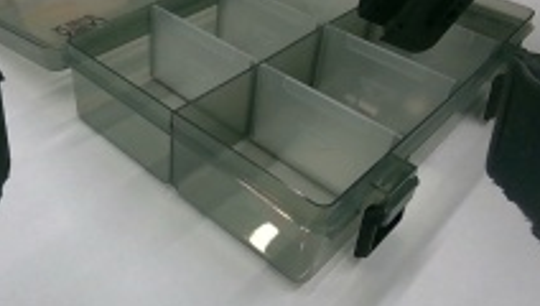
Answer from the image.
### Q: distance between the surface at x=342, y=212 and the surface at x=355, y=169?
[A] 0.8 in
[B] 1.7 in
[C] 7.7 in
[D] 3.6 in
[B] 1.7 in

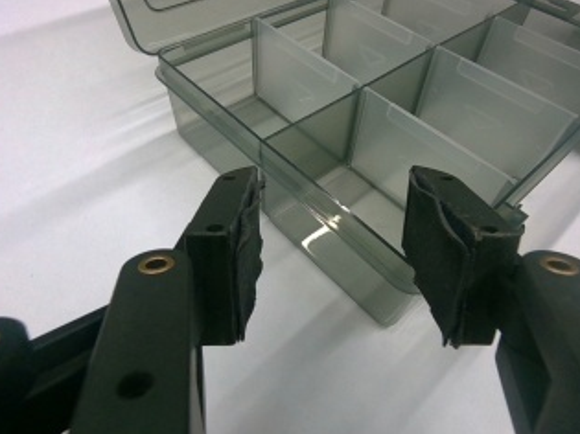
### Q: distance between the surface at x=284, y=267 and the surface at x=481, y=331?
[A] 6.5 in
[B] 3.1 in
[B] 3.1 in

